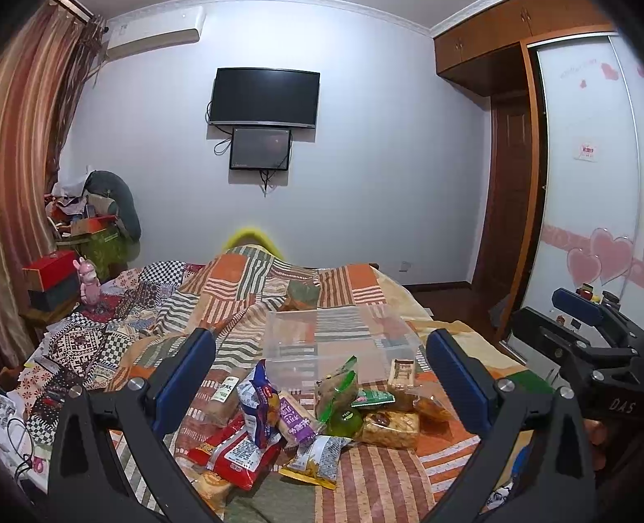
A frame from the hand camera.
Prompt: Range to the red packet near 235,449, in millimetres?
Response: The depth is 221mm.

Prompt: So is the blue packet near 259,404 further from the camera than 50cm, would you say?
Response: No.

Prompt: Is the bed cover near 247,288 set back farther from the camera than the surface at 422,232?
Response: No.

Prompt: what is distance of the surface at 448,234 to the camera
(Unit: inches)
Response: About 83.6in.

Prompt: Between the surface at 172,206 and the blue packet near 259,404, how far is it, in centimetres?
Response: I get 170.0cm.

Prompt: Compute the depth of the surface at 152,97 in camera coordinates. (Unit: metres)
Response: The camera is 1.232m from the surface at 152,97.

